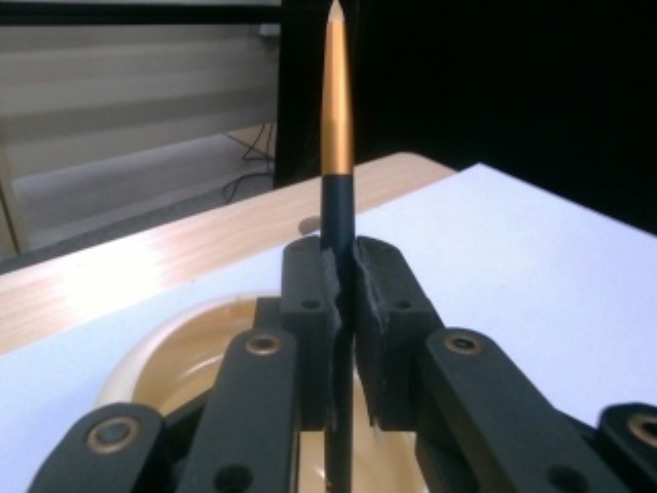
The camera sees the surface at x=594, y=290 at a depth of 36.1cm.
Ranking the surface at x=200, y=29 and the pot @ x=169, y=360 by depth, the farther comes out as the surface at x=200, y=29.
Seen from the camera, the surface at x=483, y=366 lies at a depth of 6.7cm.
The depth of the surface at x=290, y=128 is 136.0cm.
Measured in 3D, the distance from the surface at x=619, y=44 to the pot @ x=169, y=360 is 92.4cm.
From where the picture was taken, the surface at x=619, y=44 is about 78.2cm away.
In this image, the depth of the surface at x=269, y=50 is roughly 162.5cm.
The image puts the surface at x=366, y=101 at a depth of 131.8cm.
